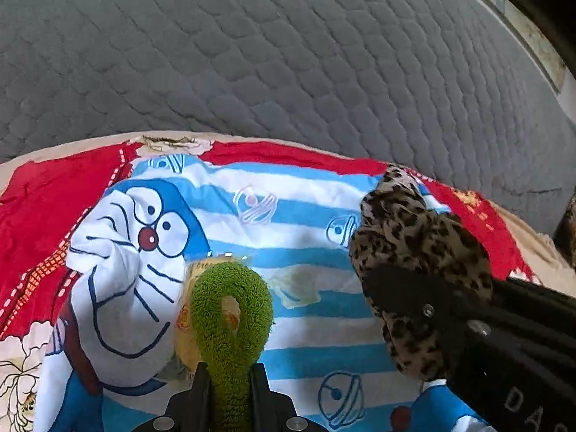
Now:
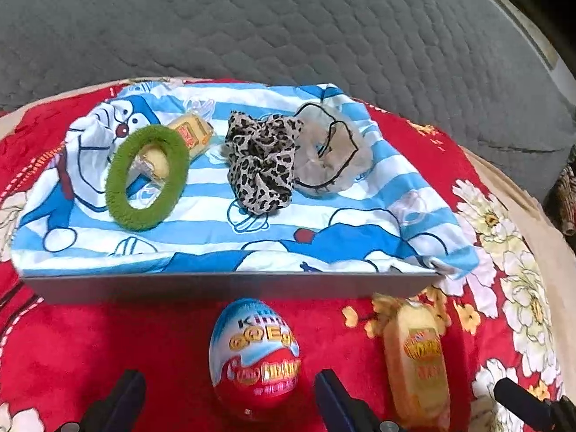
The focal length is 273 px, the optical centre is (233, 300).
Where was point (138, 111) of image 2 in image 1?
[170, 210]
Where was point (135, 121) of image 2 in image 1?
[166, 225]
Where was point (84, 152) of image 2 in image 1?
[103, 307]
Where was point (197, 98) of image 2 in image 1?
[252, 191]
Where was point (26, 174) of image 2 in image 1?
[17, 304]
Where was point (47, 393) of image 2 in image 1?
out of view
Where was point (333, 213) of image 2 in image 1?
hidden
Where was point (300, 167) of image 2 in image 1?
hidden
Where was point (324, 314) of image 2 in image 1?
out of view
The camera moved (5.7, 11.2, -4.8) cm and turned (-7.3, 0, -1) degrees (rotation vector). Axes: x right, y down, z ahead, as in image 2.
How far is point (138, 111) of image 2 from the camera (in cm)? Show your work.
In image 1: (170, 210)
Lens distortion: too large to triangulate
Depth by eye ≈ 23.3 cm
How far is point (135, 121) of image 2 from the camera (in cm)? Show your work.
In image 1: (166, 225)
Lens distortion: too large to triangulate
Depth by eye ≈ 23.4 cm
